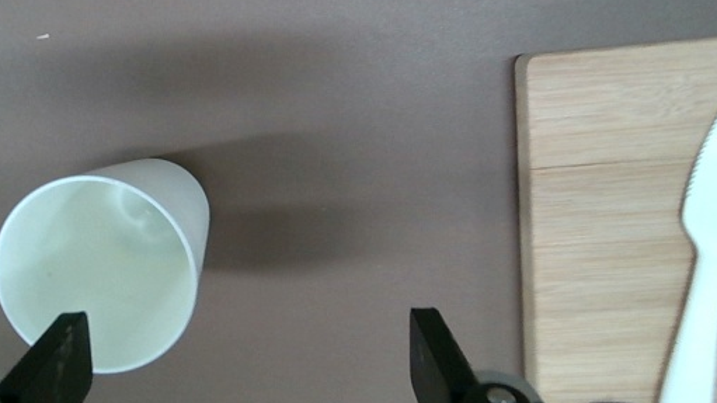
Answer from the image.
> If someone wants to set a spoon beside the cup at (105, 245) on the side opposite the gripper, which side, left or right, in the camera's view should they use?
left
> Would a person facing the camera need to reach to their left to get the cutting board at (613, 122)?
yes
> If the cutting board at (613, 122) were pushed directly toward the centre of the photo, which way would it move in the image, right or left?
left
